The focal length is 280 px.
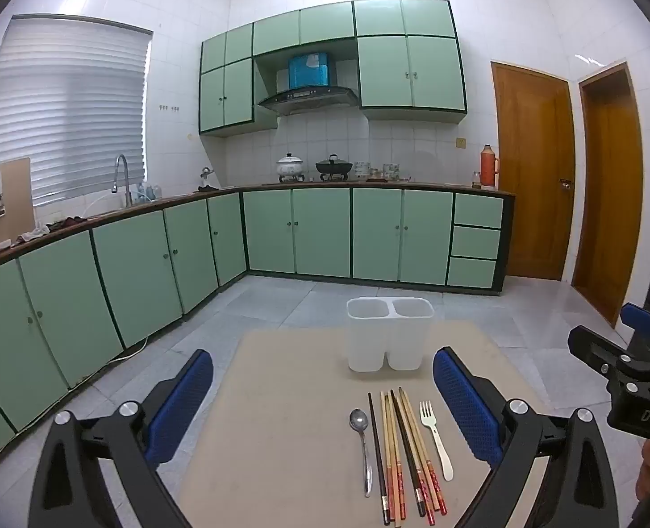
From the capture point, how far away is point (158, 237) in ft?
4.490

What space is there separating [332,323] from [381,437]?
127.9cm

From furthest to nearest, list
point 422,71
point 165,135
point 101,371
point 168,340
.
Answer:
point 165,135, point 422,71, point 168,340, point 101,371

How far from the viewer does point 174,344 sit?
4.496 feet

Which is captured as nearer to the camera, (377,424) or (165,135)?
(377,424)

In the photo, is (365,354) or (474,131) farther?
(474,131)

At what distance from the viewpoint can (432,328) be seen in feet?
1.967

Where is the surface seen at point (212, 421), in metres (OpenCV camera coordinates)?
(-0.179, 0.249, 0.356)

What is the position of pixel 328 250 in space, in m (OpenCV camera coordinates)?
(0.026, -0.103, 2.115)

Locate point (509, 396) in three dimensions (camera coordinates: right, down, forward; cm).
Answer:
(32.7, 23.2, 36.2)

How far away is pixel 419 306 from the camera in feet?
1.582

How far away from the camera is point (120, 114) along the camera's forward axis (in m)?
1.373

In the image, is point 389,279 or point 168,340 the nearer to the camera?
point 168,340

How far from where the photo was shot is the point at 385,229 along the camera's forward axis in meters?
1.923

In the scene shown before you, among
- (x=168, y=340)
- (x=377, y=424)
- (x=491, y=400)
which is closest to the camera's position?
(x=491, y=400)

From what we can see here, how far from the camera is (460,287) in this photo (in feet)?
6.162

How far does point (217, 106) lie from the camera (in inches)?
81.80

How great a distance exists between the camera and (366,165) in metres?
1.924

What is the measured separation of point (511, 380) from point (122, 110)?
8.251 ft

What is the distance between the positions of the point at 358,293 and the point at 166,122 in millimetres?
2158

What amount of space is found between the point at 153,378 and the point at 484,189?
7.699 feet

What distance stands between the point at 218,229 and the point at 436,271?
1655mm

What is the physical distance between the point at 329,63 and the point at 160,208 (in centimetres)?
180.7
